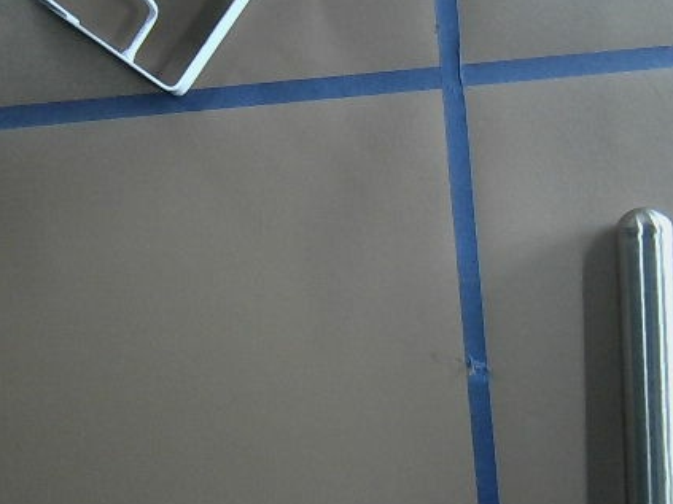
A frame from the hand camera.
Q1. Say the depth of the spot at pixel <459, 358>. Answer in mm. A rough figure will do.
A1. 335 mm

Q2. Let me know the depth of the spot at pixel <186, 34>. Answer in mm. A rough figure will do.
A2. 331 mm

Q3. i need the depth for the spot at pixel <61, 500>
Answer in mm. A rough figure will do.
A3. 334 mm

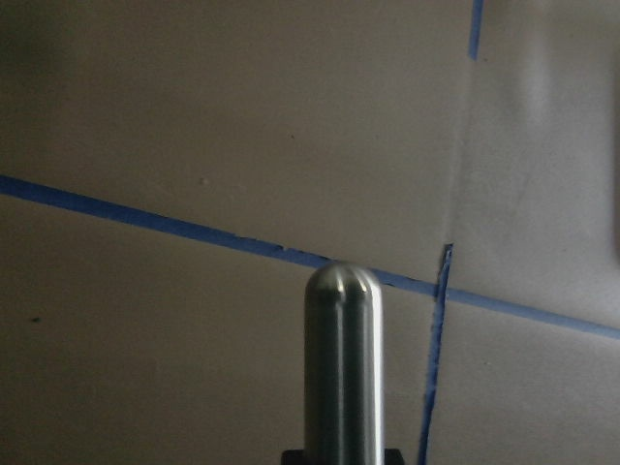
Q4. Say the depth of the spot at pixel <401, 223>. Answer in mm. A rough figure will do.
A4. 355 mm

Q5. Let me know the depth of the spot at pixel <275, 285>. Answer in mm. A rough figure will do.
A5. 307 mm

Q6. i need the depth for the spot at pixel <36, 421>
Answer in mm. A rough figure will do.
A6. 242 mm

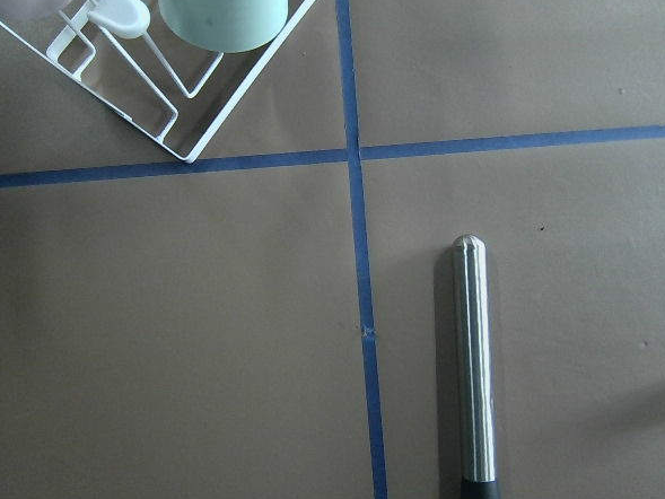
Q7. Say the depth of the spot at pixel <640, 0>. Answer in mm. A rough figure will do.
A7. 397 mm

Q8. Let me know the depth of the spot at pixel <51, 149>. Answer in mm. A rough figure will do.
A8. 387 mm

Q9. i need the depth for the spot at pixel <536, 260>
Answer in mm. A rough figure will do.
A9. 390 mm

